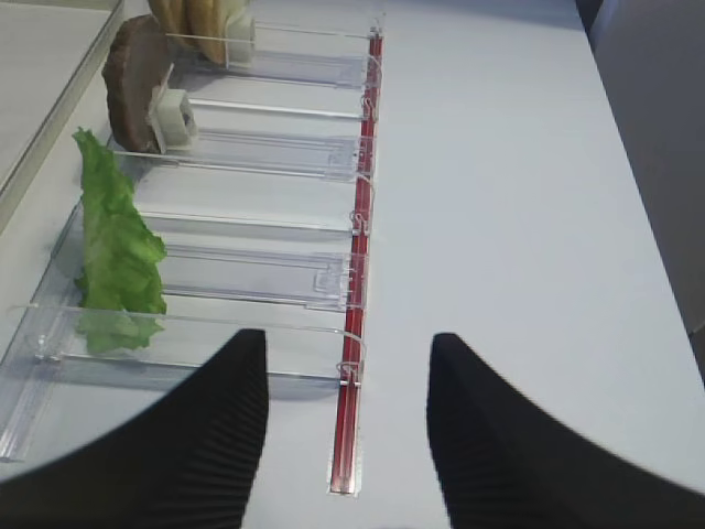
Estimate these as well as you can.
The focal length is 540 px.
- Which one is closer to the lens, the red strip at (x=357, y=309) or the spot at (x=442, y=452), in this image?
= spot at (x=442, y=452)
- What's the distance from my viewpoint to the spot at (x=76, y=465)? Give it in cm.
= 6.5
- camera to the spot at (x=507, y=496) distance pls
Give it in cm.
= 6.8
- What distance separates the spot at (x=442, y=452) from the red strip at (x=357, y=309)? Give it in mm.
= 222
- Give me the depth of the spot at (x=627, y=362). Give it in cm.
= 31.8
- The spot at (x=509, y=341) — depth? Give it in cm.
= 32.1
